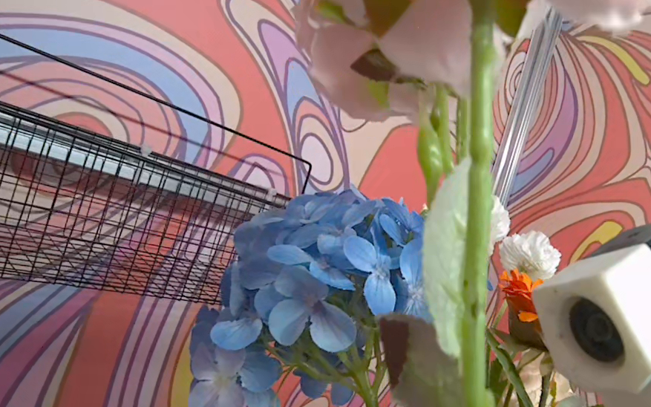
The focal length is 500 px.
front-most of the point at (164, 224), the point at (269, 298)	point at (269, 298)
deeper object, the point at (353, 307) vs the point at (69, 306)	point at (69, 306)
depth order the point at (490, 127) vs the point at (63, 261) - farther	point at (63, 261)
